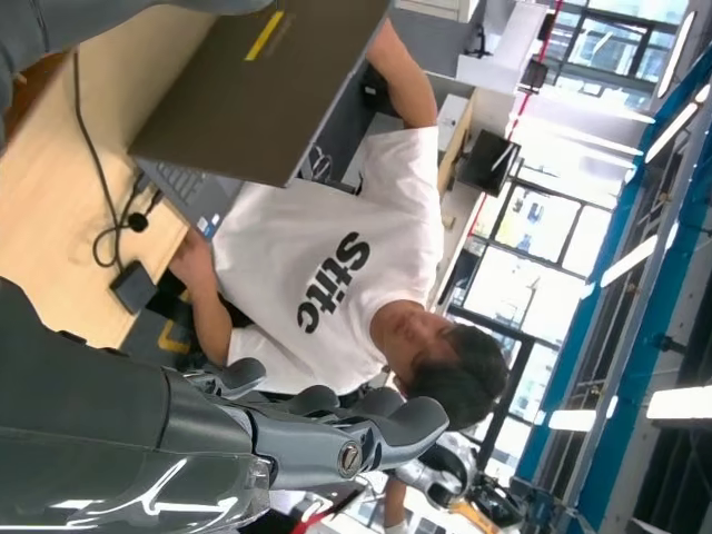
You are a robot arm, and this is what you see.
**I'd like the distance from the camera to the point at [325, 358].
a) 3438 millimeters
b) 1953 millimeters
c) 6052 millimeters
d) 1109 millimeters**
d

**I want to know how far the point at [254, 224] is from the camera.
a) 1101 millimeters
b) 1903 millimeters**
a

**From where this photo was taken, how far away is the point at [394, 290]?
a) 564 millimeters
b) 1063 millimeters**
b

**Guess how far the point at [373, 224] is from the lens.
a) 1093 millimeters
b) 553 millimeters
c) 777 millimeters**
a

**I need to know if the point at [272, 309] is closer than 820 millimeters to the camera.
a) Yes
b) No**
b

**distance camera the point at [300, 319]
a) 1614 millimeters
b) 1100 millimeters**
b

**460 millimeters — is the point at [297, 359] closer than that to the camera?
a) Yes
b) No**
b

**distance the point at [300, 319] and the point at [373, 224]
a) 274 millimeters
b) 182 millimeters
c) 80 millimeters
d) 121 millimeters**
a

